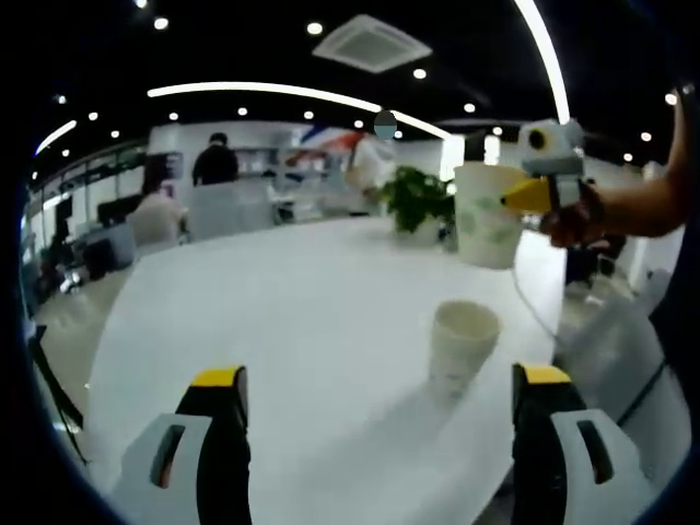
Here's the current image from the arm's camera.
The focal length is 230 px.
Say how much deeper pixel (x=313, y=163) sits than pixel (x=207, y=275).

4503 mm

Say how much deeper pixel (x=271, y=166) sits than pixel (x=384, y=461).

4287 mm

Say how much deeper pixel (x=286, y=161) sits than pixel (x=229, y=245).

3818 mm

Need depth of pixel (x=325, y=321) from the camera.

394 mm

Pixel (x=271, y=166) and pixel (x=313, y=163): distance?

1031 mm

